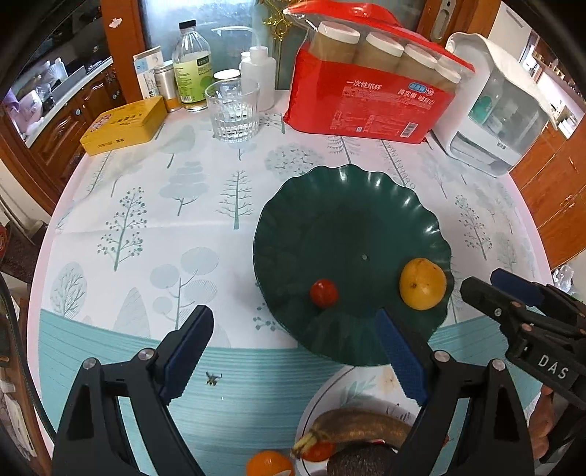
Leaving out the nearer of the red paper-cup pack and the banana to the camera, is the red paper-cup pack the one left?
yes
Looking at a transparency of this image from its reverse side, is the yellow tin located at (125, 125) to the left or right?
right
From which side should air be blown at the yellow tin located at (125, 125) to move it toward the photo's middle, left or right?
left
